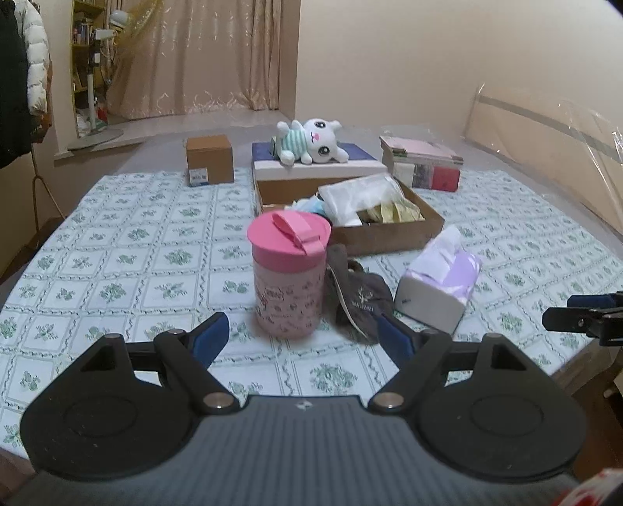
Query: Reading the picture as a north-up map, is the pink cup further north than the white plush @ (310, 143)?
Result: no
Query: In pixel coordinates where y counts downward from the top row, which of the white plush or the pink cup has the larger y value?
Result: the pink cup
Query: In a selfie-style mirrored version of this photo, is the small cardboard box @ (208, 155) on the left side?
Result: no
